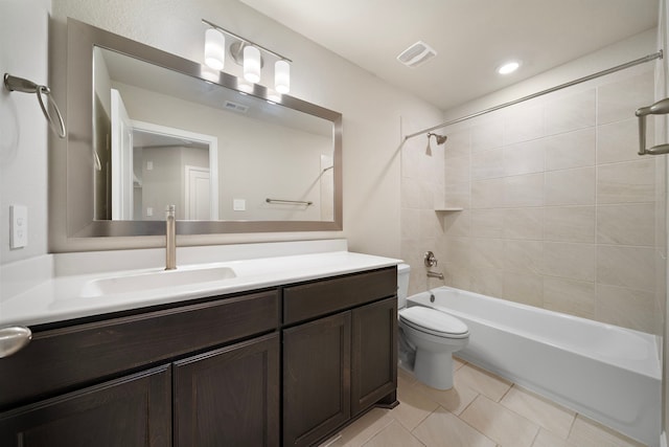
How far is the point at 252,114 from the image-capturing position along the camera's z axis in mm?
1424

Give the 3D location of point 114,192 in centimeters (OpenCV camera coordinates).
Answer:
(-99, -14, 107)

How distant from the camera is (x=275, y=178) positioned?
4.97 ft

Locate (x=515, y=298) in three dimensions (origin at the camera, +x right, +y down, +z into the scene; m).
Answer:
(1.63, 0.68, 2.13)

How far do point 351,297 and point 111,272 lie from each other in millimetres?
1046

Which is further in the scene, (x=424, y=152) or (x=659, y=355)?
(x=424, y=152)

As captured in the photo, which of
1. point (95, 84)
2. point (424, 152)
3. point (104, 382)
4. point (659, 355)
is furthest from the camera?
point (424, 152)

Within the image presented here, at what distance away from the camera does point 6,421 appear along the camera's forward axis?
0.51 meters

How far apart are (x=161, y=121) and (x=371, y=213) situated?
1.47 meters

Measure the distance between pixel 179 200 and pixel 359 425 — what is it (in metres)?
1.49

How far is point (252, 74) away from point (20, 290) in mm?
1289

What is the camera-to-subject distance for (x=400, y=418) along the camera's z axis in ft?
4.30

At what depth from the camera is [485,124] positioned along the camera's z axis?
2.32 meters

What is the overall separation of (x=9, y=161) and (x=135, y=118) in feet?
1.75

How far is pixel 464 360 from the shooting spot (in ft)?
6.10

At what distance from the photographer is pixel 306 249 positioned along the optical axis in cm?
160

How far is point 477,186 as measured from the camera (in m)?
2.38

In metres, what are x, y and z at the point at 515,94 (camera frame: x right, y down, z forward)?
(1.64, -1.16, 2.14)

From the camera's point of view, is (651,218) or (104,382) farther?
(651,218)

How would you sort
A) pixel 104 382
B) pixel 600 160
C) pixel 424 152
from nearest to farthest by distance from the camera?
pixel 104 382
pixel 600 160
pixel 424 152

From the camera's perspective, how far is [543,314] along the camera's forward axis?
6.33 ft

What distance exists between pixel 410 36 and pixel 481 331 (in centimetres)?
214

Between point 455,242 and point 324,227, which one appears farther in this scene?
point 455,242
